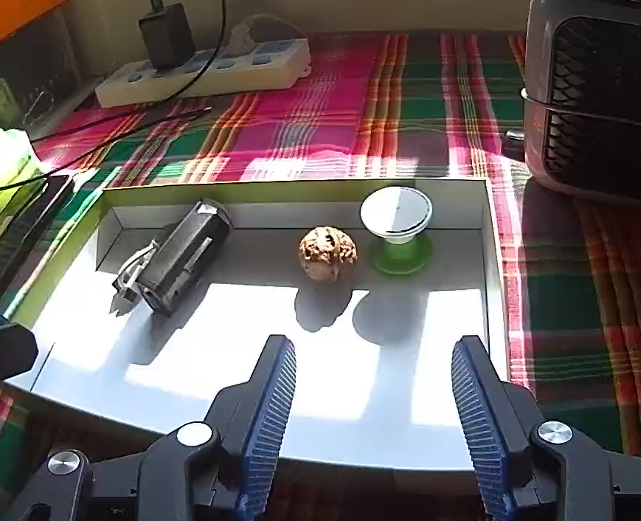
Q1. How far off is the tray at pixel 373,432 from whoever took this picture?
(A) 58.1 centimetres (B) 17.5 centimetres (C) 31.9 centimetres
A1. B

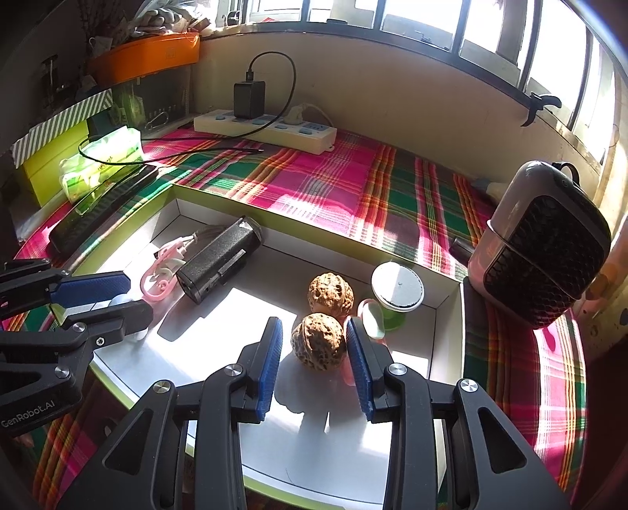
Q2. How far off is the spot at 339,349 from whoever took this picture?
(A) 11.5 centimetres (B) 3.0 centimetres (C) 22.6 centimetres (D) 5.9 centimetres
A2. A

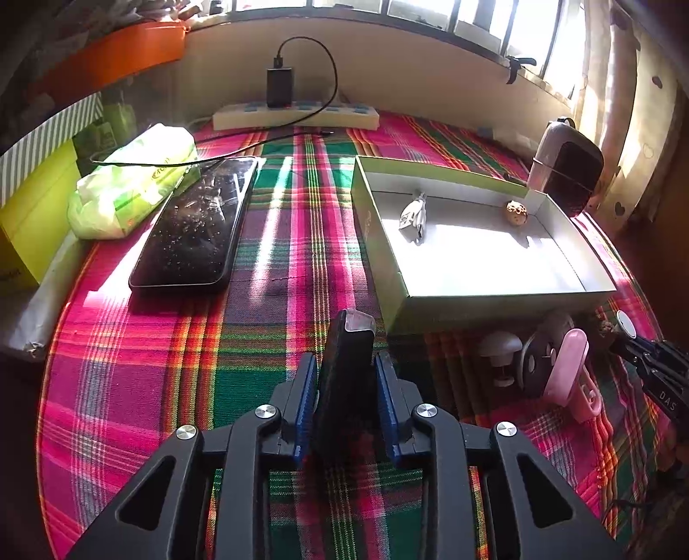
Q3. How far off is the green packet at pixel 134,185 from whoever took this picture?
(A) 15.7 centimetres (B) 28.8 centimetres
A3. A

